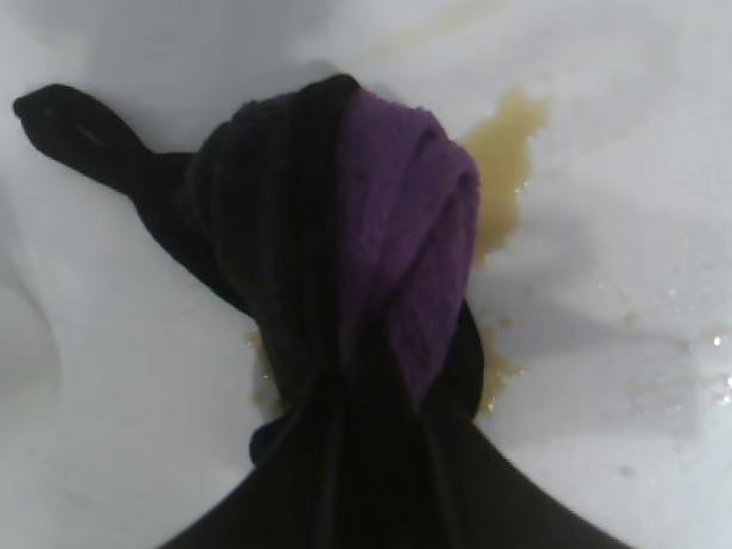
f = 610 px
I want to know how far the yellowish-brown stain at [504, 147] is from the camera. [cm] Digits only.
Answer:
14.0
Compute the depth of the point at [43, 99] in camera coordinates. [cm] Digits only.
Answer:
15.6
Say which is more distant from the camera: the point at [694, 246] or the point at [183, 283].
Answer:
point at [183, 283]
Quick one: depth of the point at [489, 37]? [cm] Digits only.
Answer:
13.9
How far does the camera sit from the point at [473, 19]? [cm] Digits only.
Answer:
13.9
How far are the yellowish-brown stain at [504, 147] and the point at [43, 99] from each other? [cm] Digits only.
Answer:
11.7
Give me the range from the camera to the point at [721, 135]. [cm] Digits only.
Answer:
13.2
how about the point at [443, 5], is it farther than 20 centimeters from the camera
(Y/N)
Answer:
N
